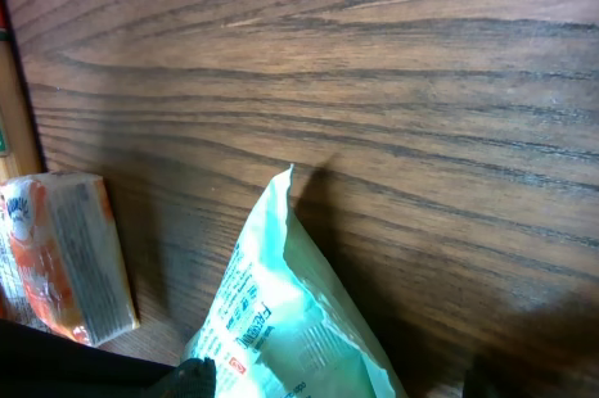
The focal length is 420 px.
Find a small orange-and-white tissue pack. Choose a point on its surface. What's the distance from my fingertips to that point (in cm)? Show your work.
Where the fingertips would meet: at (339, 382), depth: about 9.5 cm
Small orange-and-white tissue pack: at (57, 206), depth: about 16.6 cm
Forward = object depth - fingertip depth = 16.6 - 9.5 = 7.1 cm
Right of the fingertips: about -11.3 cm
Down from the fingertips: about -4.4 cm
Straight-line distance = sqrt(forward^2 + right^2 + down^2) = sqrt(7.1^2 + (-11.3)^2 + (-4.4)^2) = 14.1 cm
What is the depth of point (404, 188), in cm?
9.5
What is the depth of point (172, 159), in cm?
14.6
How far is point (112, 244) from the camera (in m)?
0.184
